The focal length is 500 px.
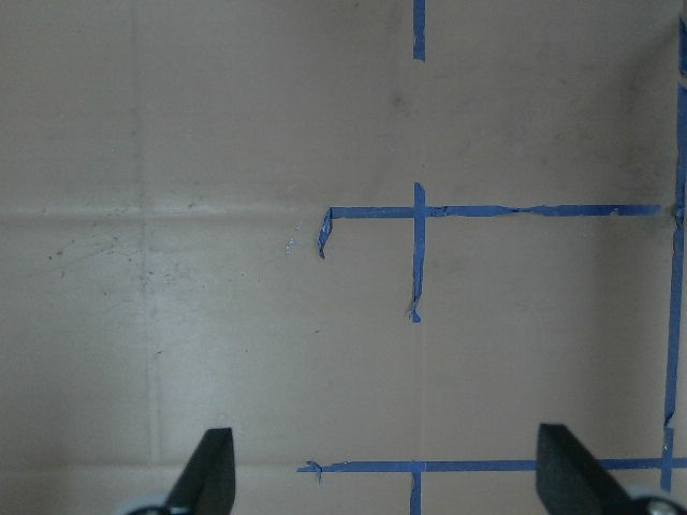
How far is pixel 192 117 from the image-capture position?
1.472 ft

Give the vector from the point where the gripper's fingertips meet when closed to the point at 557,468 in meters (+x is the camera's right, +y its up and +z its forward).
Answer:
(0.044, 0.002, -0.029)

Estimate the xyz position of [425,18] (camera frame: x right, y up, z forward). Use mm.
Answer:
(71, 212, 442)

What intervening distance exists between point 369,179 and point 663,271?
28.7cm

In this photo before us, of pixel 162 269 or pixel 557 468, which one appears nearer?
pixel 557 468

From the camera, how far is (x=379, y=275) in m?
0.462

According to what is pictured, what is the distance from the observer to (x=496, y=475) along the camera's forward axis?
47.9 centimetres

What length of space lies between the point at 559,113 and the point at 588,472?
40.2cm

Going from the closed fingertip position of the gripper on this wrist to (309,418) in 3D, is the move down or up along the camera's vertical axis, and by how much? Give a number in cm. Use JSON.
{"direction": "down", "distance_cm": 9.5}

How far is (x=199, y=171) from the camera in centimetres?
45.3

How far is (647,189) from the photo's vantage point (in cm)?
45.6

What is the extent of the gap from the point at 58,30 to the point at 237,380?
354 millimetres

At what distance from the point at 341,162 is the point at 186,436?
0.972 ft

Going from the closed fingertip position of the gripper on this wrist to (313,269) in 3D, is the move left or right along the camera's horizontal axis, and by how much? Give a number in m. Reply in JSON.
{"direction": "left", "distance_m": 0.041}

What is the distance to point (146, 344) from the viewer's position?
466mm

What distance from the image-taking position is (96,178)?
1.486ft

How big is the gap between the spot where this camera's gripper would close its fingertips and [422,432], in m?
0.339

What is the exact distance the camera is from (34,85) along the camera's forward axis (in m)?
0.445

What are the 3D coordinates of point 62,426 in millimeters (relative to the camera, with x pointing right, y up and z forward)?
(-269, -161, 472)

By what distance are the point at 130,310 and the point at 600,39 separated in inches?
19.40

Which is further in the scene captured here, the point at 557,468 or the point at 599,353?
the point at 599,353

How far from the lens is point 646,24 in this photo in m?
0.443

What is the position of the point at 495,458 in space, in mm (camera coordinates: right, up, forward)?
(143, -193, 477)

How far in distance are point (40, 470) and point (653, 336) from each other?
597 millimetres

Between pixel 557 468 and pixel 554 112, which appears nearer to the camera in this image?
pixel 557 468
